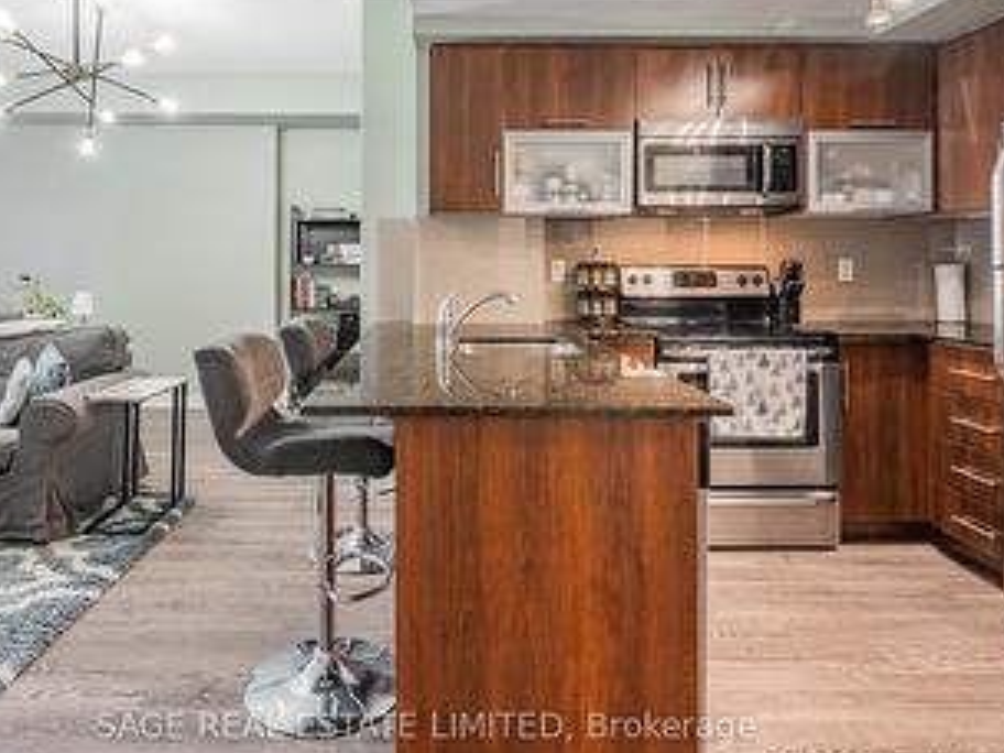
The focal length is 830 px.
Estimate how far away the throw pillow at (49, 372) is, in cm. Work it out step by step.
Endpoints: (48, 343), (48, 394)
Actual span: about 23.6 cm
Span in the image = 394 - 343 = 51 px
Distance = focal length * actual span / span in the image = 830 * 23.6 / 51 = 384.1 cm
